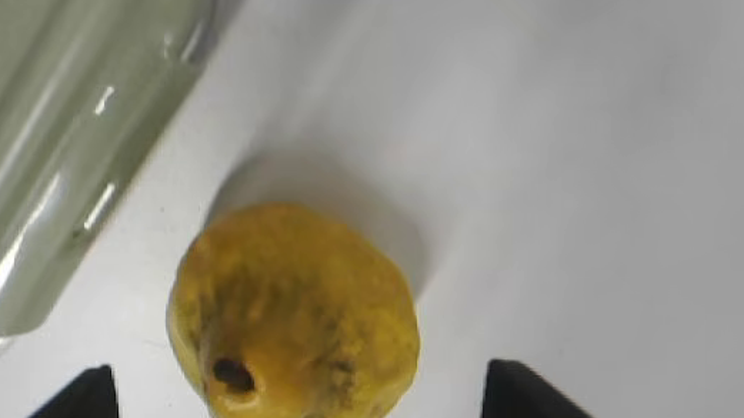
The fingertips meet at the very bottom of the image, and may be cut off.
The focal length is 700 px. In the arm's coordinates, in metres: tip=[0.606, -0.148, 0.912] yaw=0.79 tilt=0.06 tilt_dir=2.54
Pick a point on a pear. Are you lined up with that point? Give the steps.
Pear: at (294, 327)
Where the gripper would land: (295, 273)
Gap right in the image ≈ 0.000 m
Gap up in the image ≈ -0.010 m
Image right, in the arm's axes = (cos(yaw), sin(yaw)) = (cos(0.79), sin(0.79)) = (0.704, 0.710)
Image up, in the arm's axes = (-sin(yaw), cos(yaw)) = (-0.710, 0.704)
Move = gap right × image right + gap up × image up = 0.000 × (0.704, 0.710) + (-0.010) × (-0.710, 0.704) = (0.007, -0.007) m
Target = tip + move = (0.606, -0.148) + (0.007, -0.007) = (0.613, -0.155) m
Distance to move = √(0.007² + (-0.007)²) = 0.010 m
Lined up (within 0.02 m)? 0.010 < 0.02, so yes
